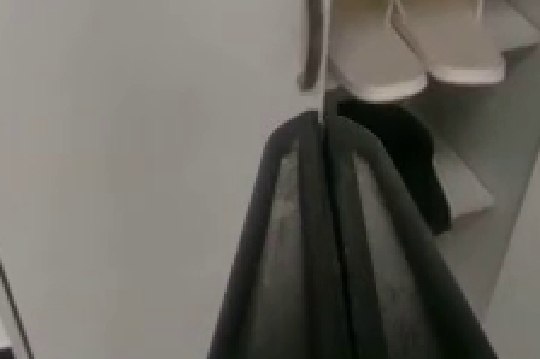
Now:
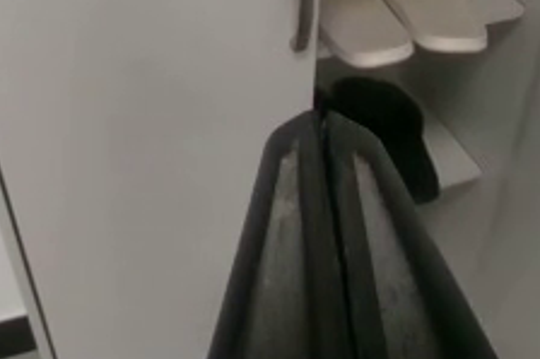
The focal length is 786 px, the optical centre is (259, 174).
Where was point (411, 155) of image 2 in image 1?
[419, 178]
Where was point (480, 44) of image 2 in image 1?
[498, 75]
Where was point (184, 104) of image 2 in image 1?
[183, 146]
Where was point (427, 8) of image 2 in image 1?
[440, 35]
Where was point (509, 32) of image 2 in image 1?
[526, 57]
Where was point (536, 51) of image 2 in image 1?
out of view
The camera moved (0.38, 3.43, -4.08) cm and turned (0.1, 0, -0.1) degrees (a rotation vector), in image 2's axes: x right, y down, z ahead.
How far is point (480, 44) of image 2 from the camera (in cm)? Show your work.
Match in image 1: (498, 75)
Lens distortion: small
Corrected for the turn = (498, 75) rotated by (-0.1, 0, 0.1) degrees = (498, 77)
Disparity in y = 77 - 44 = 33 px
Pixels from centre = 77 - 174 = -97 px
Depth = (focal length * move down - pixels from centre * move ahead) / disparity = (786 * 3.43 - (-97) * (-4.08)) / 33 = (2695.98 - 395.76) / 33 = 2300.22 / 33 = 69.7 cm
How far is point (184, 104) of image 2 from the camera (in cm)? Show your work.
Match in image 1: (183, 146)
Lens distortion: small
Corrected for the turn = (183, 146) rotated by (-0.1, 0, 0.1) degrees = (183, 147)
Disparity in y = 147 - 104 = 43 px
Pixels from centre = 147 - 174 = -27 px
Depth = (focal length * move down - pixels from centre * move ahead) / disparity = (786 * 3.43 - (-27) * (-4.08)) / 43 = (2695.98 - 110.16) / 43 = 2585.82 / 43 = 60.1 cm
